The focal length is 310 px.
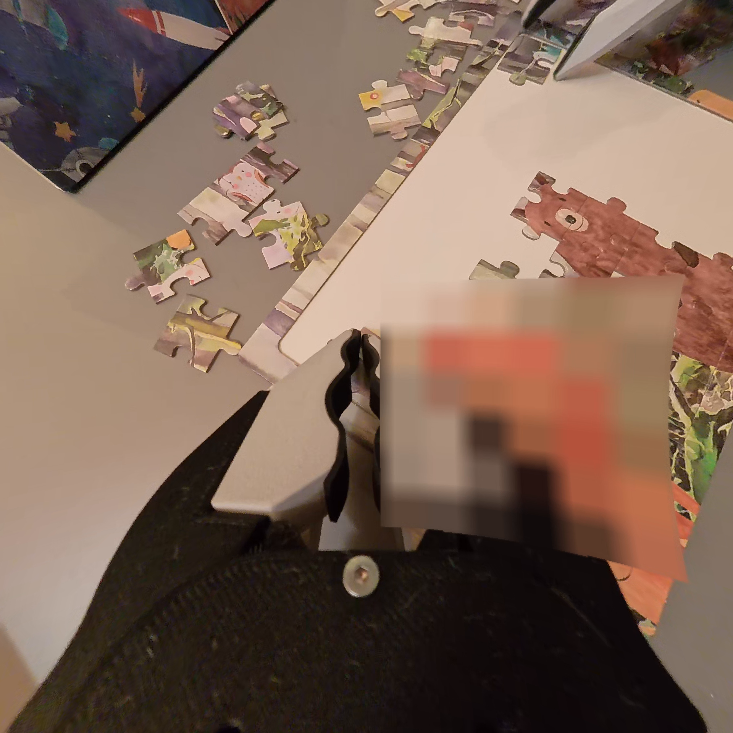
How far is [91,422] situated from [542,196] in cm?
26.7

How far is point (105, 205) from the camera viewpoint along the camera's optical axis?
0.581 ft

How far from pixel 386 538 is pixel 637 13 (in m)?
0.298

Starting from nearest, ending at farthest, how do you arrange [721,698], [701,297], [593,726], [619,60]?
[593,726], [721,698], [701,297], [619,60]

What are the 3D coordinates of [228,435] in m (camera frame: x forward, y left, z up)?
(0.081, 0.036, -0.018)

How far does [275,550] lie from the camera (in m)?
0.057

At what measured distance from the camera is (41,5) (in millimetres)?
142

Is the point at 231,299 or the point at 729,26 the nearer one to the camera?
the point at 231,299

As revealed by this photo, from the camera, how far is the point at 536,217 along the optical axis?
17.4 centimetres

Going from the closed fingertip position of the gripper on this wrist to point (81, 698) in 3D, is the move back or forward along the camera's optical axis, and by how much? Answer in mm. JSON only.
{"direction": "back", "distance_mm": 113}

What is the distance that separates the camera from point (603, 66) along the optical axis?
0.658ft

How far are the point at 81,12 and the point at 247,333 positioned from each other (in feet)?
0.583

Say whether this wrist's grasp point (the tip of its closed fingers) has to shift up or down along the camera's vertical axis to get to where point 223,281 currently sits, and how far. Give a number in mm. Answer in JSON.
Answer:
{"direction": "up", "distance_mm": 31}

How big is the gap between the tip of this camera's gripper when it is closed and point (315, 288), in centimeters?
4.0

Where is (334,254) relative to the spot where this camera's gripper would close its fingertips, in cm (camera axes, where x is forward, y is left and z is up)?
(1.7, 1.8, 4.7)

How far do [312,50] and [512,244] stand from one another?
0.188m

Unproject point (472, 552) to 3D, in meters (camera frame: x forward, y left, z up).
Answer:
(0.058, -0.020, -0.035)

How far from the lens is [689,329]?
0.517 ft

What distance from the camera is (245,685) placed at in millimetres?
40

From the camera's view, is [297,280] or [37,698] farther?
[297,280]

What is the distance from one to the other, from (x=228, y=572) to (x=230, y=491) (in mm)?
19

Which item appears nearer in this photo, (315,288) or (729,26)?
(315,288)

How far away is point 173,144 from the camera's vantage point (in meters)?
0.188

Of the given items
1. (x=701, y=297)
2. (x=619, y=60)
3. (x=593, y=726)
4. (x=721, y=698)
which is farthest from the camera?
(x=619, y=60)

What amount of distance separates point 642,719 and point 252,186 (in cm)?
22.9

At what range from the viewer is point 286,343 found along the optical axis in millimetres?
157

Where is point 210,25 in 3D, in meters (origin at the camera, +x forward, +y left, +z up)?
(0.194, 0.099, 0.216)
